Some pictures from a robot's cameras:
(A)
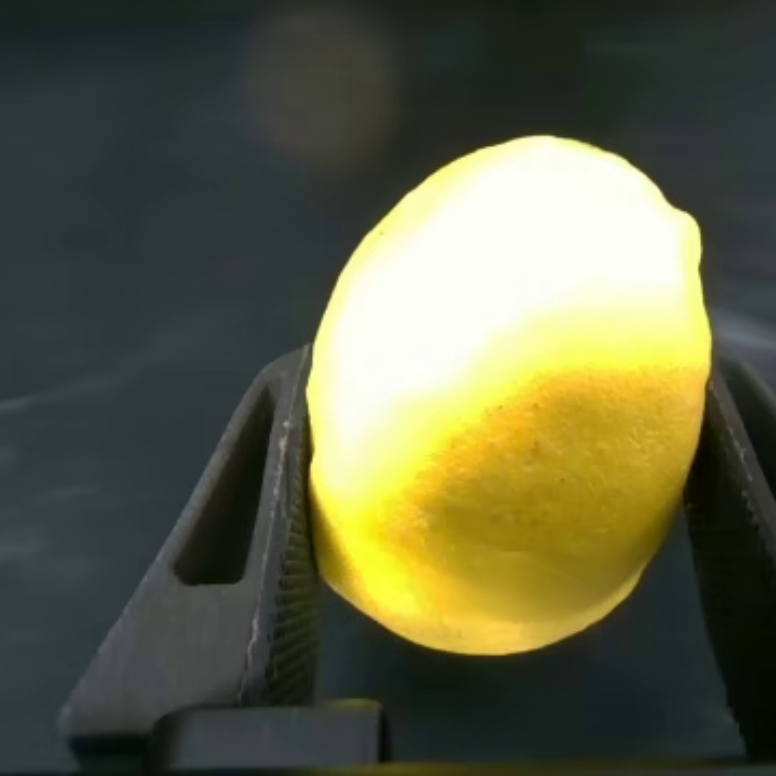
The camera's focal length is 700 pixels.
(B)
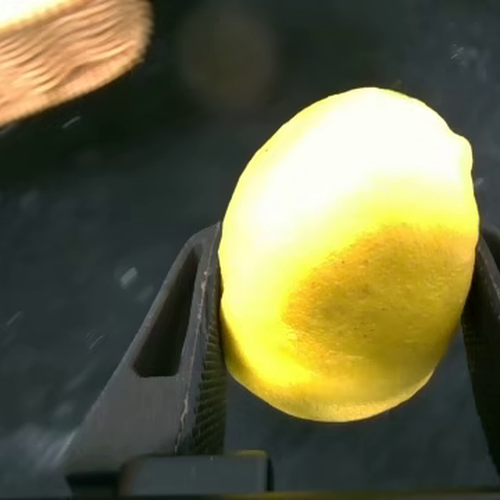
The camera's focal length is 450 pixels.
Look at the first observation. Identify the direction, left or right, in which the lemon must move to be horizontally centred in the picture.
left
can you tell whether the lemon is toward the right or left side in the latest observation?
right
